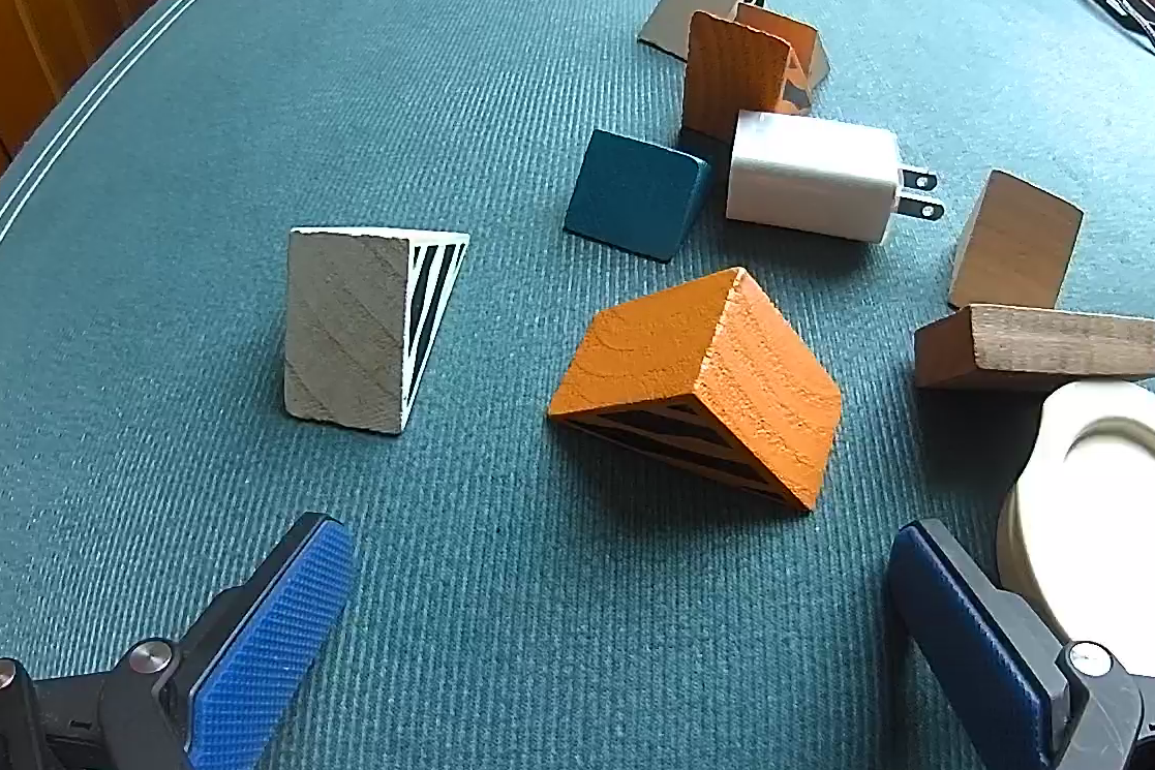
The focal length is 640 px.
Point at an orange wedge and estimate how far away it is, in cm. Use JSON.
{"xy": [701, 394], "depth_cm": 10.0}
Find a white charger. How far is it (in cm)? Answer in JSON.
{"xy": [815, 177], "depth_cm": 14.4}
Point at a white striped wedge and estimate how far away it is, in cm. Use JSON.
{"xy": [370, 332], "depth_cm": 12.1}
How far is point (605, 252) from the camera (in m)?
0.156
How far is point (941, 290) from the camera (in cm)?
15.0
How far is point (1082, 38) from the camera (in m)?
0.266
